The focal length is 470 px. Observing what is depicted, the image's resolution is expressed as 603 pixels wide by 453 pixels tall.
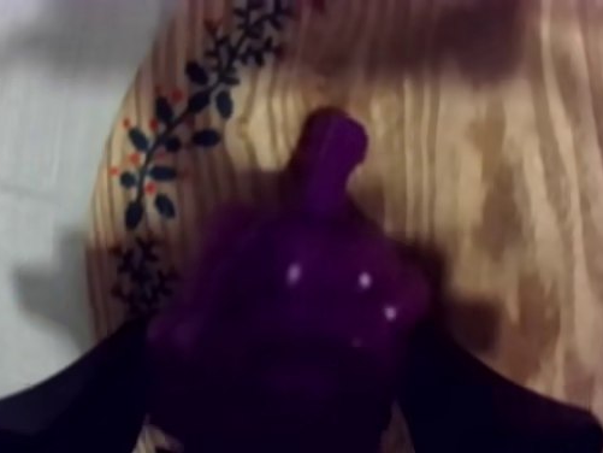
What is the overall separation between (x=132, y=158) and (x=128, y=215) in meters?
0.017

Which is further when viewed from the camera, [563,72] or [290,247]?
[563,72]

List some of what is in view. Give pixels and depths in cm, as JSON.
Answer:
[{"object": "wooden board", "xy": [550, 181], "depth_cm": 12.8}]

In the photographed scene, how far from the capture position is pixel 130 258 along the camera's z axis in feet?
0.443

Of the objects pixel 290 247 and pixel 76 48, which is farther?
pixel 76 48

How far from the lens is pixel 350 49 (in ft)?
0.400

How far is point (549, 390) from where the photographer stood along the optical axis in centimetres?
14.4

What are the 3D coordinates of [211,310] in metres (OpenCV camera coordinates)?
(-0.019, 0.018, 0.097)

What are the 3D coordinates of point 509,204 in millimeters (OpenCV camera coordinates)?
(62, -7, 130)

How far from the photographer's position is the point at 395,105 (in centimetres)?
12.5

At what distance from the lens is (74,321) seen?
0.148m

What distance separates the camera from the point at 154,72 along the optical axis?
4.85 inches

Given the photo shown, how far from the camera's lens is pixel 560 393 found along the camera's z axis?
0.144 meters

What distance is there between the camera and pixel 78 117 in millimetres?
132

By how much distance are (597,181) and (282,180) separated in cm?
9.9

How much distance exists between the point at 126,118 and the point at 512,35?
11.4 centimetres

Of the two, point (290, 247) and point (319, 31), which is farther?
point (319, 31)

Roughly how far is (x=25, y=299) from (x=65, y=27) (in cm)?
9.6
